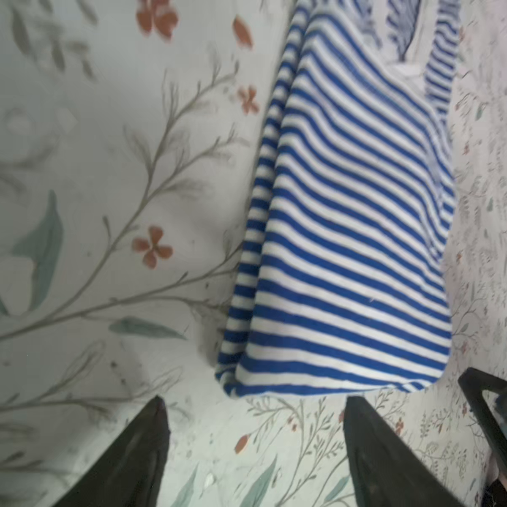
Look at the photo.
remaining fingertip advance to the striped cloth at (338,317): 4.5 cm
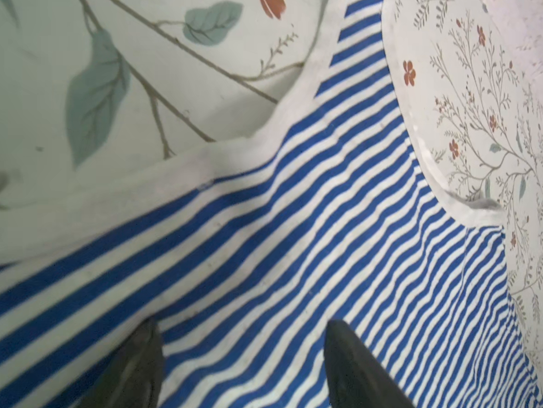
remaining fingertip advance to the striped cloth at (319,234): 4.6 cm
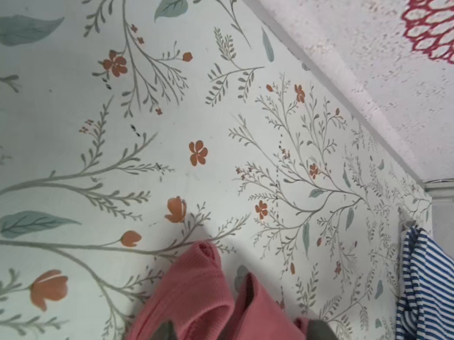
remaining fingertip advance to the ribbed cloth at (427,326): 21.5 cm
